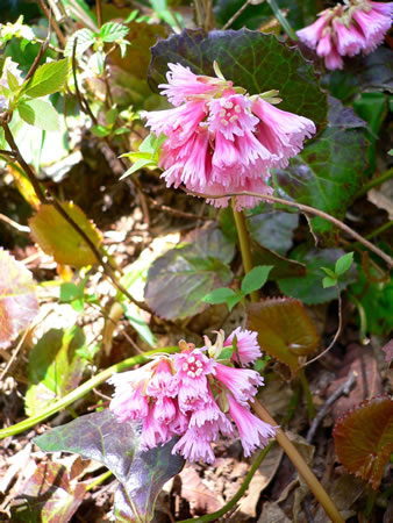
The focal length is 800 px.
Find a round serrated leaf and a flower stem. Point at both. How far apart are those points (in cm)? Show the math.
Round serrated leaf: pixel (244, 66), depth ≈ 28.4 cm
Flower stem: pixel (244, 244), depth ≈ 29.2 cm
Gap across the image ≈ 6.3 cm
Depth gap = 29.2 − 28.4 = 0.8 cm
Distance = √(gap across the image² + depth gap²) = √(6.3² + 0.8²) = 6.4 cm
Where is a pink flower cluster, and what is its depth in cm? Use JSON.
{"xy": [223, 136], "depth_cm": 23.6}
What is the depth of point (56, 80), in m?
0.253
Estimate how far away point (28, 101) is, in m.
0.259
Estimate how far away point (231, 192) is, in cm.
25.0
